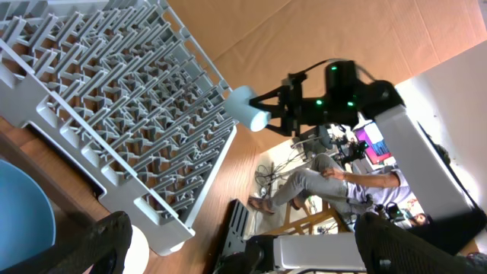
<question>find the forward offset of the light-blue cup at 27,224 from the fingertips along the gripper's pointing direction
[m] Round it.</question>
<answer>0.15 metres</answer>
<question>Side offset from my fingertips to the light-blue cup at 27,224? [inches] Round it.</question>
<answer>left by 11 inches</answer>
